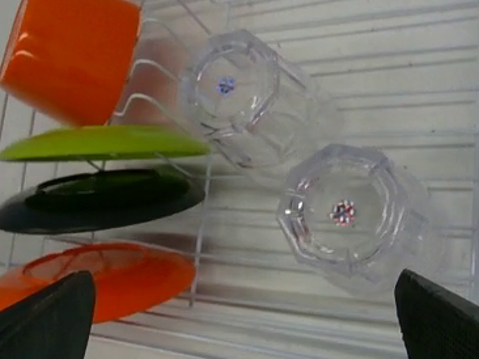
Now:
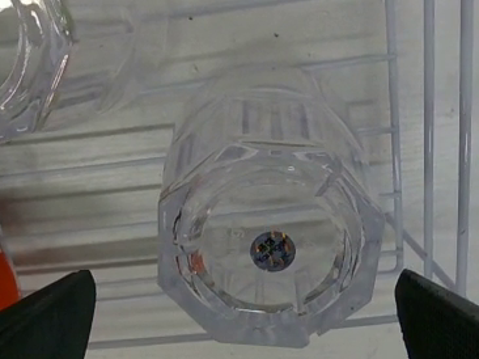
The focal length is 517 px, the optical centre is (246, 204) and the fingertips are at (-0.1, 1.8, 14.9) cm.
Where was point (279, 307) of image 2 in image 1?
[342, 249]
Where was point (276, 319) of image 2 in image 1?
[341, 256]
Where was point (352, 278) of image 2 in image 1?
[388, 245]
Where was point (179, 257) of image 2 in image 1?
[292, 202]
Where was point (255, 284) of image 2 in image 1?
[331, 234]
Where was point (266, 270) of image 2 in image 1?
[338, 224]
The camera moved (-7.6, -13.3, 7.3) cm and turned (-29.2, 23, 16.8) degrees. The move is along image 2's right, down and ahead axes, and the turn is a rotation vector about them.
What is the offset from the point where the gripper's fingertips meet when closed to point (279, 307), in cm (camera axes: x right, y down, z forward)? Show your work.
Match in image 1: (342, 249)
Lens distortion: small
Without the rotation = (342, 249) rotated by (29.2, -23, -16.8) degrees = (96, -30)
Shift in y = -30 − 307 = -337 px
Pixels from centre = -30 − 204 = -234 px
Depth = (focal length × move down − pixels from centre × move ahead) / shift = (517 × (-13.3) − (-234) × 7.3) / (-337) = (-6876.1 − (-1708.2)) / (-337) = -5167.9 / (-337) = 15.3 cm
Right of the camera = (x − centre x) × depth / focal length = (279 − 246) × 15.3 / 517 = 1.0 cm
Down from the camera = (y − centre y) × depth / focal length = (307 − 204) × 15.3 / 517 = 3.0 cm
Offset = (right, down, depth) − fingertips = (1.0, 3.0, 15.3) − (-0.1, 1.8, 14.9) = (1.1, 1.2, 0.4) cm
Is that point where the fingertips would close? maybe
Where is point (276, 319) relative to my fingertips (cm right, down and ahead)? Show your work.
Match in image 1: (341, 256)
Lens distortion: small
Without the rotation = (341, 256) rotated by (29.2, -23, -16.8) degrees = (97, -21)
Shift in y = -21 − 319 = -340 px
Pixels from centre = -21 − 204 = -225 px
Depth = (focal length × move down − pixels from centre × move ahead) / shift = (517 × (-13.3) − (-225) × 7.3) / (-340) = (-6876.1 − (-1642.5)) / (-340) = -5233.6 / (-340) = 15.4 cm
Right of the camera = (x − centre x) × depth / focal length = (276 − 246) × 15.4 / 517 = 0.9 cm
Down from the camera = (y − centre y) × depth / focal length = (319 − 204) × 15.4 / 517 = 3.4 cm
Offset = (right, down, depth) − fingertips = (0.9, 3.4, 15.4) − (-0.1, 1.8, 14.9) = (1.0, 1.6, 0.5) cm
Is that point where the fingertips would close? maybe
